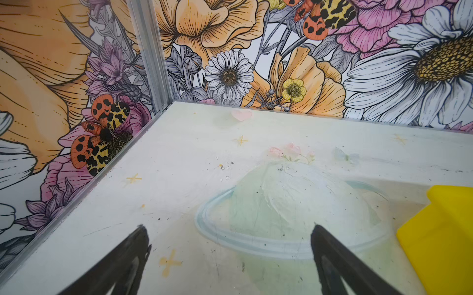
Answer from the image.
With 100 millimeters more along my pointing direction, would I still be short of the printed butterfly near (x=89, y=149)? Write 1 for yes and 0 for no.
1
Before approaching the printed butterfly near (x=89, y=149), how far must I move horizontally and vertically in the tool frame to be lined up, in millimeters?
256 millimeters left, then 58 millimeters down
